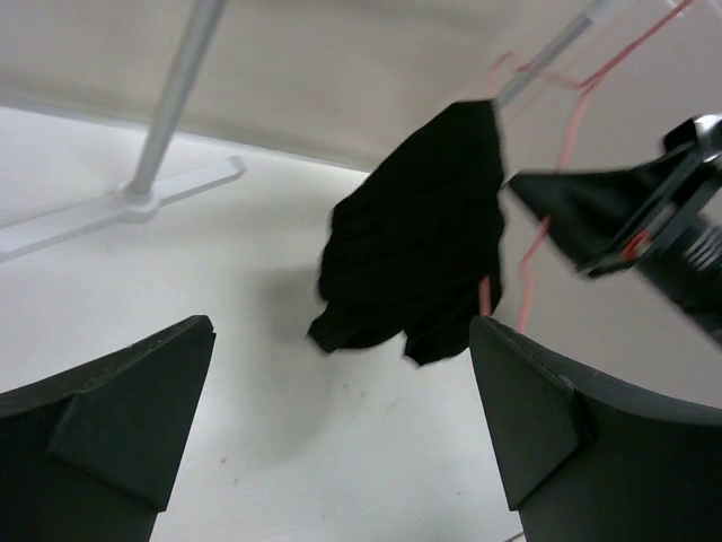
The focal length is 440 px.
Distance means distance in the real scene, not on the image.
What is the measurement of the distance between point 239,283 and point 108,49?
34.9 cm

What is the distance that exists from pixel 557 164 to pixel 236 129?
588 millimetres

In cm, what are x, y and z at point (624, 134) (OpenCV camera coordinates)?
(43.7, -23.9, 73.3)

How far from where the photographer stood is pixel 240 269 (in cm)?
63.8

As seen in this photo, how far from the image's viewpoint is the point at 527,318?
87.8 cm

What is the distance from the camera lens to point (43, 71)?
573 mm

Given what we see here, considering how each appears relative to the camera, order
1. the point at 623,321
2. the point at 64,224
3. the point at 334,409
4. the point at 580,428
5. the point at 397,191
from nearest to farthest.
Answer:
the point at 580,428 → the point at 397,191 → the point at 64,224 → the point at 334,409 → the point at 623,321

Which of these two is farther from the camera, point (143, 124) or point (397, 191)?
point (143, 124)

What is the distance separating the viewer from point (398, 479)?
61.6 centimetres

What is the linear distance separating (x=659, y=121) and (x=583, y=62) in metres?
0.183

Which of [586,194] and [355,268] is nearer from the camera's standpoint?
[586,194]

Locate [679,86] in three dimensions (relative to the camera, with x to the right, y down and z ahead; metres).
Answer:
(0.482, -0.291, 0.667)

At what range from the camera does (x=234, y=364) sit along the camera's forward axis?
56.7cm

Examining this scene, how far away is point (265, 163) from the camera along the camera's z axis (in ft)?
2.496

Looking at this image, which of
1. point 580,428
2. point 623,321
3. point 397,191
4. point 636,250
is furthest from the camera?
point 623,321

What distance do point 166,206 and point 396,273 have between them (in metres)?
0.375

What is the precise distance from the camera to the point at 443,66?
2.416 ft

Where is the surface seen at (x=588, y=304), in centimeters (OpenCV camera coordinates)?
(40.0, 4.8, 78.2)

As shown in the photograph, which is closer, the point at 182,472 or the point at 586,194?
the point at 586,194

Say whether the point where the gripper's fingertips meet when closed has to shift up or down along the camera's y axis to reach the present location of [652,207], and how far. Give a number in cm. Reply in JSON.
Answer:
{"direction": "up", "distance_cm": 6.2}

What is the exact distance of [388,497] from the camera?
1.953 feet

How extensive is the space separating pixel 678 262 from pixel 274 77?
593 mm

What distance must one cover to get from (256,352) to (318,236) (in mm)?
239

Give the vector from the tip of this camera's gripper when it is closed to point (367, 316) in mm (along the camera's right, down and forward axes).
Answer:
(9, 24, 299)

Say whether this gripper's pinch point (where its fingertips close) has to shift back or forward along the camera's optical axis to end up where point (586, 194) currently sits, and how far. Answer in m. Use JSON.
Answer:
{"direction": "forward", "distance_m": 0.160}

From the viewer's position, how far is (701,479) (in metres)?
0.055

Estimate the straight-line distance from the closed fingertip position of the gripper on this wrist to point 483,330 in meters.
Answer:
0.045
